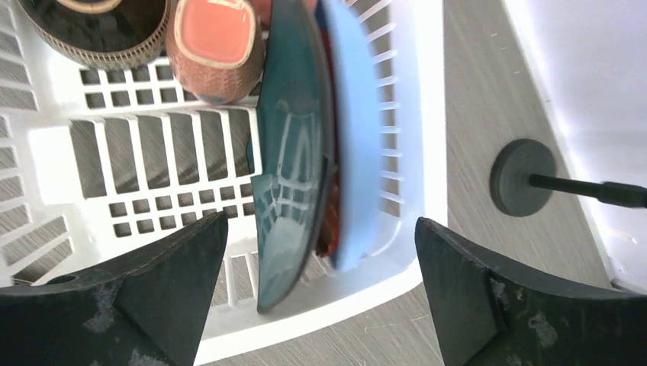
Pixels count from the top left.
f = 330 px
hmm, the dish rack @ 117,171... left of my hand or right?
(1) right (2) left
(2)
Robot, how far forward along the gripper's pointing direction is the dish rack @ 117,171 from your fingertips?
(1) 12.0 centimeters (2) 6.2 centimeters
(1)
